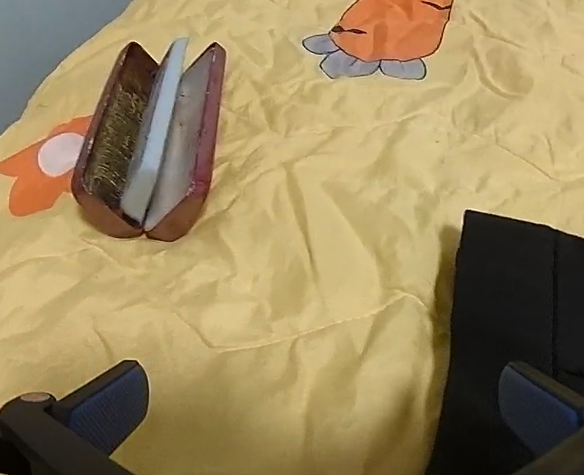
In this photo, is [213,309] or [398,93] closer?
[213,309]

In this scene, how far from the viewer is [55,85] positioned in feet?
1.281

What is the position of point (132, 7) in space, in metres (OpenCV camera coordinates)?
(-0.164, -0.230, 0.488)

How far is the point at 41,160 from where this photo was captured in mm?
319

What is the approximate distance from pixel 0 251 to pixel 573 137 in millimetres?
362

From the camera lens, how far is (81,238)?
28.1 centimetres

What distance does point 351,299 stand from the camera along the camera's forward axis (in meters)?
0.244

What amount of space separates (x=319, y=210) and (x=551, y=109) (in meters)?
0.187

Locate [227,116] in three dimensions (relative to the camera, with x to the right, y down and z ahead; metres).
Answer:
(-0.043, -0.080, 0.346)

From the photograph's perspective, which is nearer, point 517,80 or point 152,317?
point 152,317

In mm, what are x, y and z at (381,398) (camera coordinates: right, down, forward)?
(36, 66, 210)

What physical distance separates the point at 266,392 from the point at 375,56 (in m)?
0.268

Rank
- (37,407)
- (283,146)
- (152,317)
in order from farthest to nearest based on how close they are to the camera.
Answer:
1. (283,146)
2. (152,317)
3. (37,407)

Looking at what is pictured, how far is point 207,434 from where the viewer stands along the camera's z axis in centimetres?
20.5

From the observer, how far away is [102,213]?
27.2 centimetres

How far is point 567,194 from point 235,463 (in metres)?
0.229

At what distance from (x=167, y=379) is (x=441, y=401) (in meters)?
0.117

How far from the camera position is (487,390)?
0.661 ft

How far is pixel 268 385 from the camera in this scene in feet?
0.719

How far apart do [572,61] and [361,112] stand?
19.5cm

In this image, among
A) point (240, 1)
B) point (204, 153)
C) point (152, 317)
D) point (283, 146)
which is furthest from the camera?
point (240, 1)

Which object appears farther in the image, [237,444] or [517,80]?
[517,80]

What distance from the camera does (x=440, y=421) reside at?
197 mm
